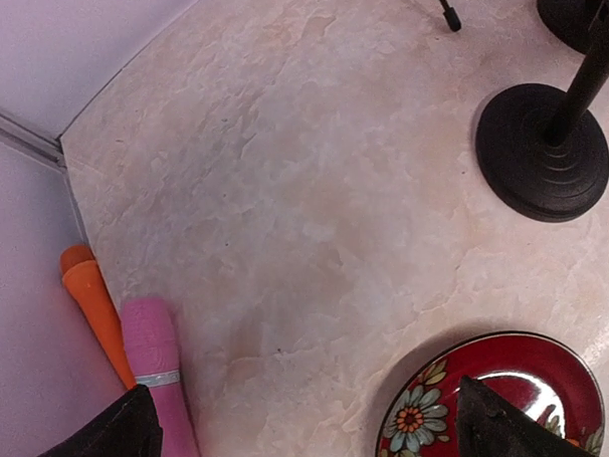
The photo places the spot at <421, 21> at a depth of 285 mm.
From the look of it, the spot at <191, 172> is 315 mm from the camera.
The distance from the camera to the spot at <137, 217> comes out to 322 mm.
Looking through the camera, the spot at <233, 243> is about 282 mm away.
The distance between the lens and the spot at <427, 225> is 240 mm.
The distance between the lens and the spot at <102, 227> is 336 mm.
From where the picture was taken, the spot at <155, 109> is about 355 mm away.
